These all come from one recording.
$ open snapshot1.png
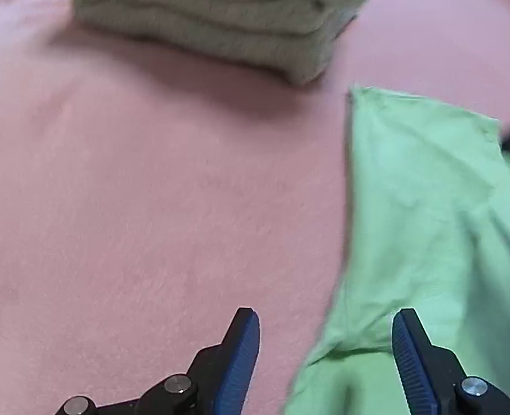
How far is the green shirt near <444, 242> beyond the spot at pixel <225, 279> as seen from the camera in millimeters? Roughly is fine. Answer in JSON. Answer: {"answer_mm": 32}
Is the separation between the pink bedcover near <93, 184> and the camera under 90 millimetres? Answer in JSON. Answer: {"answer": false}
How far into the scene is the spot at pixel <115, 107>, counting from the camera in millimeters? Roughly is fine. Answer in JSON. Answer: {"answer_mm": 201}
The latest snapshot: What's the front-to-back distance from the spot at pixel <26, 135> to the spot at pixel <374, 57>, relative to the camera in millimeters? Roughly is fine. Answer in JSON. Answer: {"answer_mm": 126}
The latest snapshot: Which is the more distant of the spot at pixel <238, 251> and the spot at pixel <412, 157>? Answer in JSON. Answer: {"answer": "spot at pixel <412, 157>"}
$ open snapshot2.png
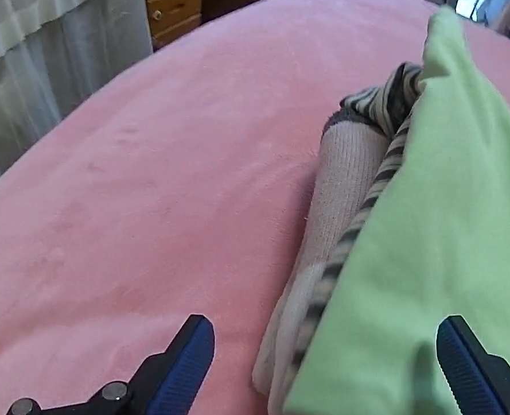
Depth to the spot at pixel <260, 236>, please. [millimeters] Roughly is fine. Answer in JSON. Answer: {"answer_mm": 297}
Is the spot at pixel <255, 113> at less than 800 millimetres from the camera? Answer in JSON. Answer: {"answer": true}
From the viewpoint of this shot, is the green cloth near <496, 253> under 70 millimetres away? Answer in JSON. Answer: {"answer": false}
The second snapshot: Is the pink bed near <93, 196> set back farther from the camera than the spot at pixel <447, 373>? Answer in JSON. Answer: {"answer": true}
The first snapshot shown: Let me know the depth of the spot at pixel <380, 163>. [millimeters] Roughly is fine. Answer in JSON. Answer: {"answer_mm": 214}
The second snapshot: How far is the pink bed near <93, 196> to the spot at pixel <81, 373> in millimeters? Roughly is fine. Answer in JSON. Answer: {"answer_mm": 158}
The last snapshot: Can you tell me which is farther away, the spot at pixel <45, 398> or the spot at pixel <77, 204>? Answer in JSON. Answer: {"answer": "spot at pixel <77, 204>"}
